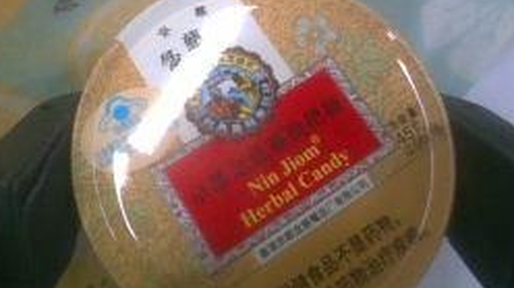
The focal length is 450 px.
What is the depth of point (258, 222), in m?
0.070
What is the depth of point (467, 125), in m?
0.079
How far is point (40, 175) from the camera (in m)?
0.069
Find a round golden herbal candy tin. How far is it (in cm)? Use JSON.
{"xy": [262, 150], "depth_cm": 7.2}
